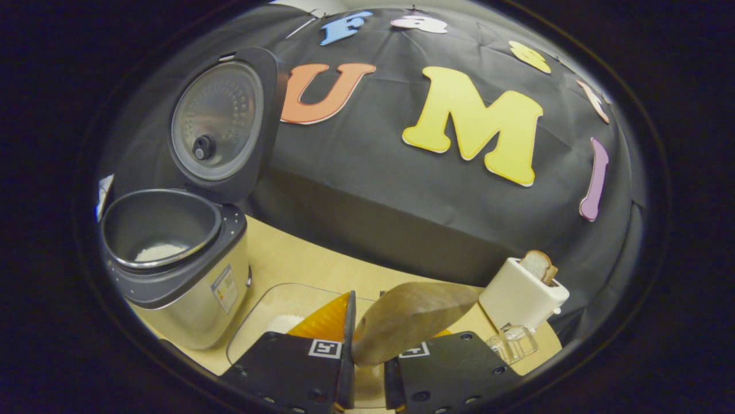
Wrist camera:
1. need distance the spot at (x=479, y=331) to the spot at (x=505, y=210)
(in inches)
around 12.6 inches
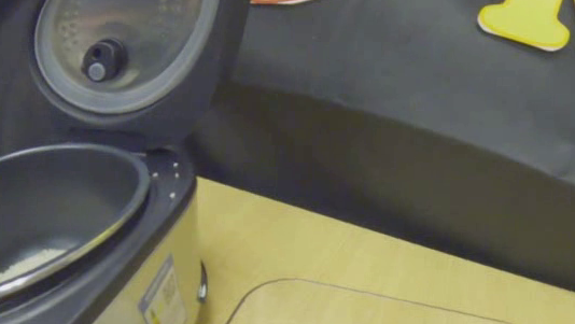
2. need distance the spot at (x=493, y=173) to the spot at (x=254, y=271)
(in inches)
around 12.8 inches
